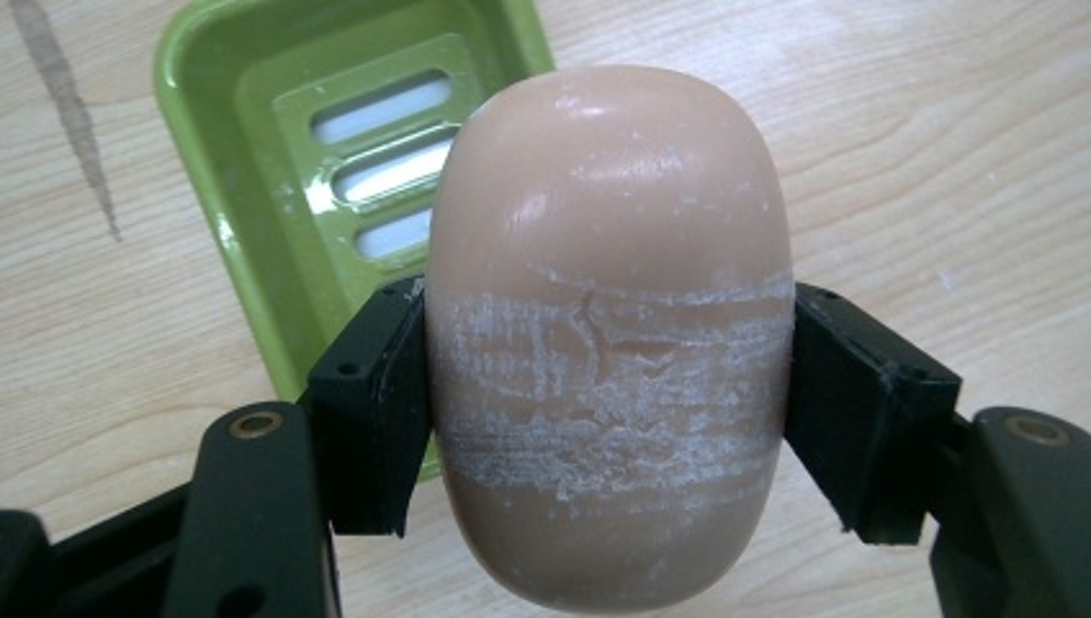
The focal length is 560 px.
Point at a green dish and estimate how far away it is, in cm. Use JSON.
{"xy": [274, 68], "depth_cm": 14.9}
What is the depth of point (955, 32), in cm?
16.9
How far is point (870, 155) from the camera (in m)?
0.17
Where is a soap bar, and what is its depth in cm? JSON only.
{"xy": [611, 289], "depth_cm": 6.8}
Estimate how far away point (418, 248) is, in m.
0.17
